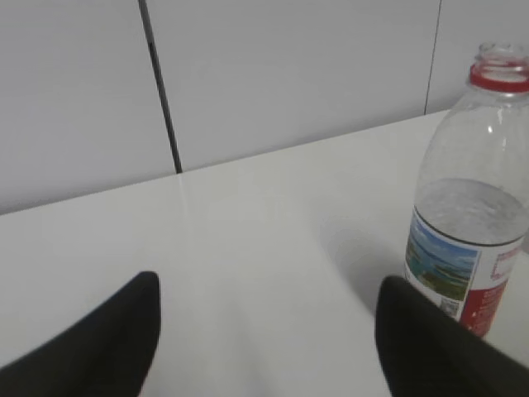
what's the side-to-side gap from the fingers to the label at pixel column 461, row 276
Use cm.
11.1 centimeters right

how far is the bottle at pixel column 469, row 227 in front of gripper along the direction its pointing
Use cm.
About 10.5 centimeters

Which way should I jog the tool to line it up with the bottle at pixel column 469, row 227, left or right?
Right

